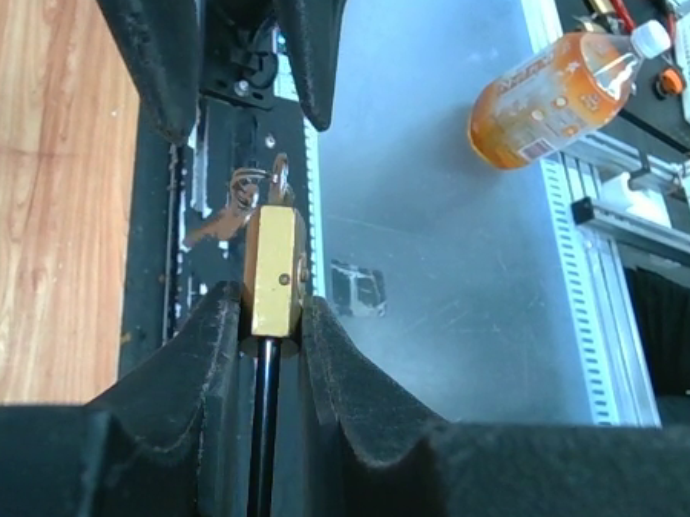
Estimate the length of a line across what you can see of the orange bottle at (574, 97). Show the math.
Physical size ≈ 9.4 cm
Edge pixels: (544, 50), (596, 130)
Size in pixels = sqrt((596 - 544)^2 + (130 - 50)^2) = 95 px
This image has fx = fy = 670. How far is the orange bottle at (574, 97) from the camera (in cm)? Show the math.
Distance from the camera = focal length * physical size / size in pixels = 670 * 9.4 / 95 = 66.3 cm
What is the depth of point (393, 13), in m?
0.75
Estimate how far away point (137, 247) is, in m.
0.47
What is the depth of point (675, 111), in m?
1.13
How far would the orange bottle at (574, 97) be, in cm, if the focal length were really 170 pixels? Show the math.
Distance from the camera = focal length * physical size / size in pixels = 170 * 9.4 / 95 = 16.8 cm
